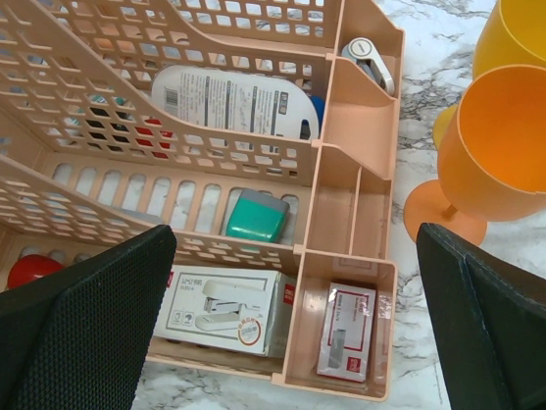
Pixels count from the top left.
hand lateral shift for the peach organizer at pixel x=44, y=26 ... left by 14.1 cm
gripper advance to level with the peach organizer ... 13.2 cm
